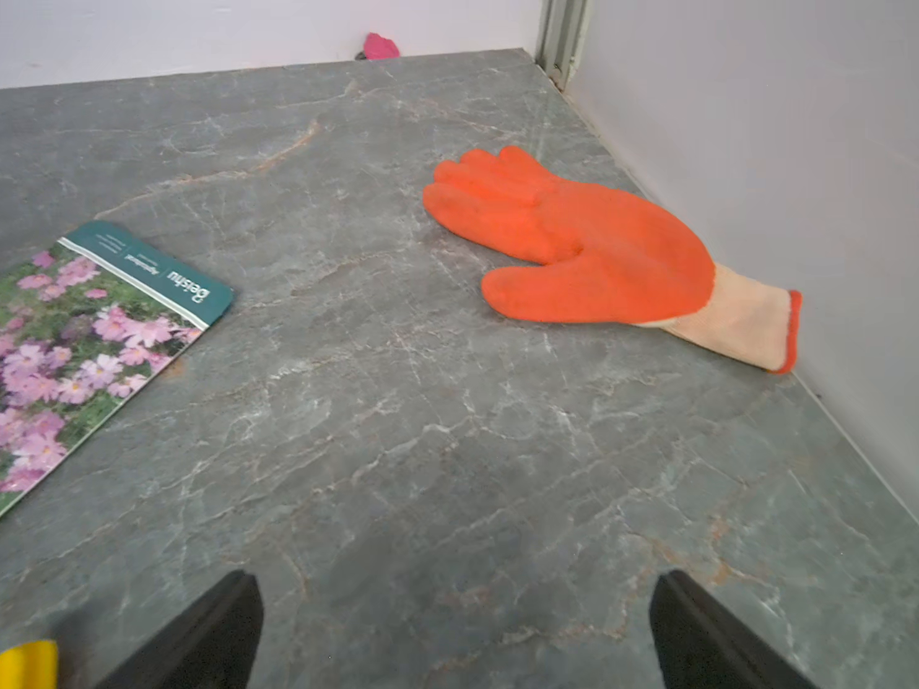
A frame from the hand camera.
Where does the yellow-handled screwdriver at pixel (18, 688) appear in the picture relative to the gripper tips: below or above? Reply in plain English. In the picture, the yellow-handled screwdriver at pixel (18, 688) is below the gripper tips.
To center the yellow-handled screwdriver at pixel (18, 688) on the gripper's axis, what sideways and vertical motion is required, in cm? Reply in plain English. To center the yellow-handled screwdriver at pixel (18, 688) on the tool axis, the gripper moves 13.0 cm left and 5.0 cm down.
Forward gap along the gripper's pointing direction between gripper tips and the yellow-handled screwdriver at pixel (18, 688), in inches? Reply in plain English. The forward distance from the fingertips along the approach axis to the yellow-handled screwdriver at pixel (18, 688) is 0.3 in.
